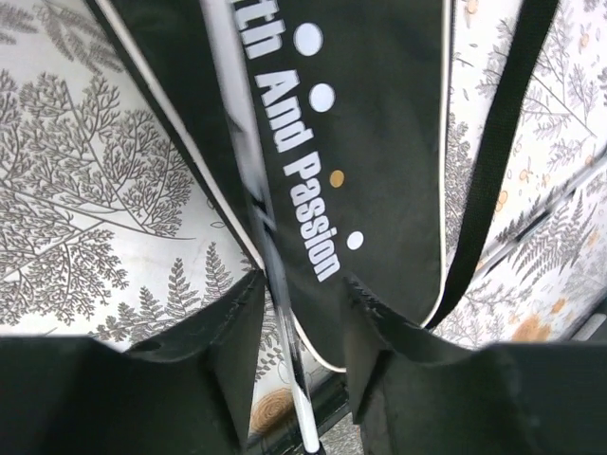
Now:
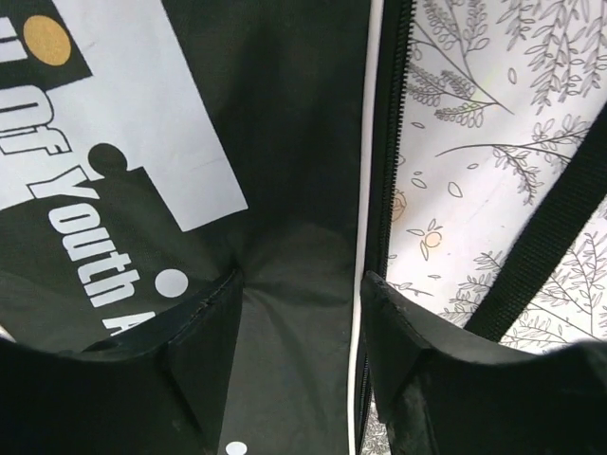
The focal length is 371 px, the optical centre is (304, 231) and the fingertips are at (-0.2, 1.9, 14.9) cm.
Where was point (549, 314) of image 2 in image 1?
[541, 84]
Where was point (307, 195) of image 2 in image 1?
out of view
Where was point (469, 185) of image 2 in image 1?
out of view
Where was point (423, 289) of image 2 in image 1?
[467, 60]
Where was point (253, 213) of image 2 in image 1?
out of view
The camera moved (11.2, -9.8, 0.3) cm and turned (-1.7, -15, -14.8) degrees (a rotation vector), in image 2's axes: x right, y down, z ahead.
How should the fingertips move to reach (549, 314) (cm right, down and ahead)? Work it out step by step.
Match in image 1: (541, 84)
Lens distortion: small
Corrected for the turn = (541, 84) rotated by (1.7, 15, 14.8) degrees = (758, 129)
Shift in x = 758 - 549 = 209 px
Pixels from centre = 758 - 304 = 454 px
Depth = (focal length · move right - pixels from centre · move ahead) / shift = (371 · 11.2 - 454 · 0.3) / 209 = (4155.2 - 136.2) / 209 = 4019 / 209 = 19.2 cm
Right of the camera ≈ 12.8 cm
Down from the camera ≈ 4.4 cm
From the fingertips = (right, down, depth) - fingertips = (12.8, 4.4, 19.2) - (-0.2, 1.9, 14.9) = (13.0, 2.5, 4.3) cm
Would closing now pinch that exact spot? no
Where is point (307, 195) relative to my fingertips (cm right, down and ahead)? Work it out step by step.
Match in image 1: out of view, so can't triangulate
Estimated depth ≈ 13.1 cm
Right of the camera = (x - centre x) · depth / focal length = (307 - 304) · 13.1 / 371 = 0.1 cm
Down from the camera = (y - centre y) · depth / focal length = (195 - 231) · 13.1 / 371 = -1.3 cm
From the fingertips = (right, down, depth) - fingertips = (0.1, -1.3, 13.1) - (-0.2, 1.9, 14.9) = (0.3, -3.2, -1.8) cm
Would closing now pinch that exact spot? no
